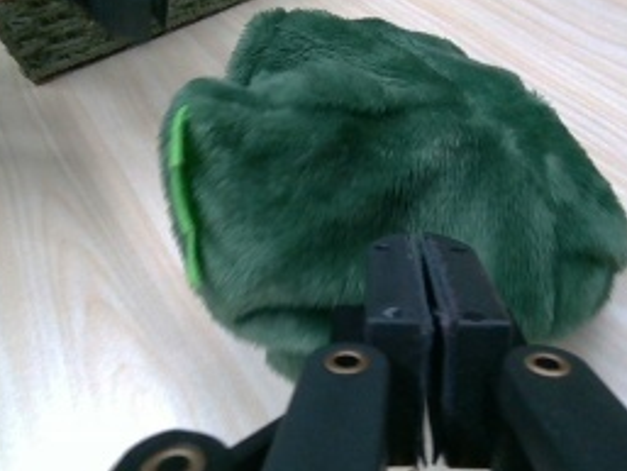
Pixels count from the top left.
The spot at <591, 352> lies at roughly 17.6 centimeters from the camera.
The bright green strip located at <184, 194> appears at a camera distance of 12.8 centimeters.
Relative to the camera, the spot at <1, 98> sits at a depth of 35.2 centimeters.
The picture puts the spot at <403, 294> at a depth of 8.1 centimeters.
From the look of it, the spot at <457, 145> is 14.3 centimeters from the camera.
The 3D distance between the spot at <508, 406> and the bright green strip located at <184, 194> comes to 8.9 centimeters.
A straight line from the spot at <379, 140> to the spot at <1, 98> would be 30.4 centimeters long.
